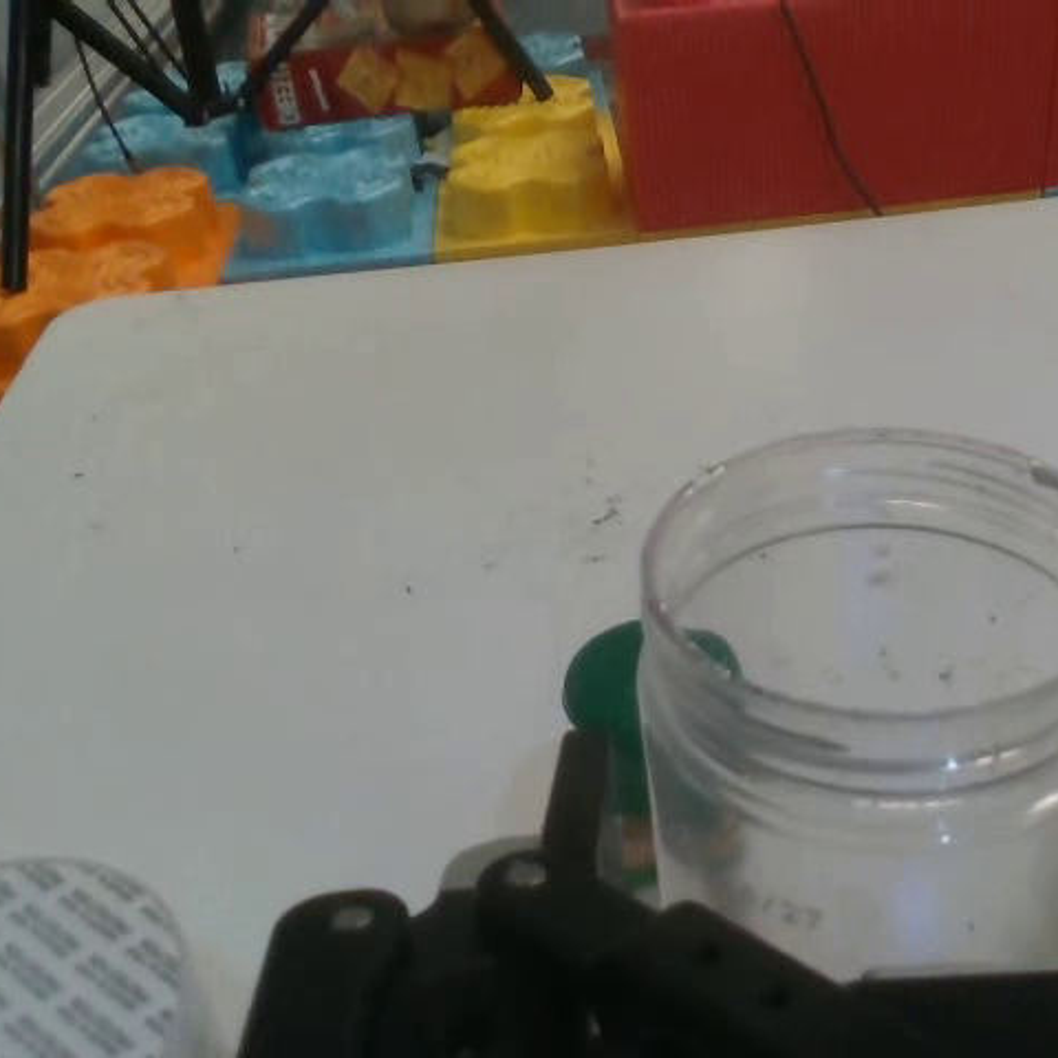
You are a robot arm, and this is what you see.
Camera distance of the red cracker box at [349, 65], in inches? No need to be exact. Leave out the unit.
40

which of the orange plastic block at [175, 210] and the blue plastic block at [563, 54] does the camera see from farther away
blue plastic block

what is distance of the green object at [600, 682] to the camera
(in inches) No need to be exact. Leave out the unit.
10

